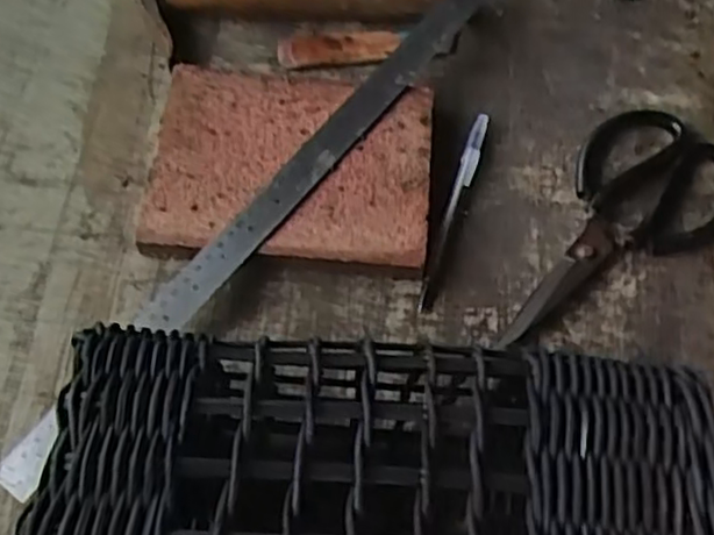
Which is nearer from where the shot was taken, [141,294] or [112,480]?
[112,480]

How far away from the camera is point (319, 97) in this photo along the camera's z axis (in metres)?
0.544

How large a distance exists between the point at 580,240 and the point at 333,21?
247mm

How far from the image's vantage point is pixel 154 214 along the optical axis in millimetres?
501

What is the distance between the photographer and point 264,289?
503mm

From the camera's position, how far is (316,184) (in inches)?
20.35

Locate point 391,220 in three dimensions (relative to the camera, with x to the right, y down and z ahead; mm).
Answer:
(22, -30, 506)

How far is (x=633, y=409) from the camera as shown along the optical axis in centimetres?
35.3

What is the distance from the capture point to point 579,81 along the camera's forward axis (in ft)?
1.933

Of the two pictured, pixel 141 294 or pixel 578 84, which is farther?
pixel 578 84

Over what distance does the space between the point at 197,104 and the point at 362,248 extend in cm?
15.5

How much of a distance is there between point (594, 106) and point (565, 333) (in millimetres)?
184

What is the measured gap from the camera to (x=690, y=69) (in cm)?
60.3

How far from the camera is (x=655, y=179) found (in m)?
0.552

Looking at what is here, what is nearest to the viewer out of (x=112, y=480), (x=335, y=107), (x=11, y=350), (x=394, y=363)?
(x=112, y=480)

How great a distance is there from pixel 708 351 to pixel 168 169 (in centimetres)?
36.3

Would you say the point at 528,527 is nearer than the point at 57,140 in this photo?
Yes

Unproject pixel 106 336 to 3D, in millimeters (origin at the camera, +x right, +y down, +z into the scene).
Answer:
(-112, 31, 354)

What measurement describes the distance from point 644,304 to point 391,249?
16.8cm

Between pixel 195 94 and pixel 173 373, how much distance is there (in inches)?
10.12

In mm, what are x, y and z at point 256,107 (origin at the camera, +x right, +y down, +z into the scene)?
(-68, -109, 539)

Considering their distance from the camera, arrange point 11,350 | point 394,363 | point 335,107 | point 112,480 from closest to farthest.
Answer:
1. point 112,480
2. point 394,363
3. point 11,350
4. point 335,107

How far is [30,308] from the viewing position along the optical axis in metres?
0.492
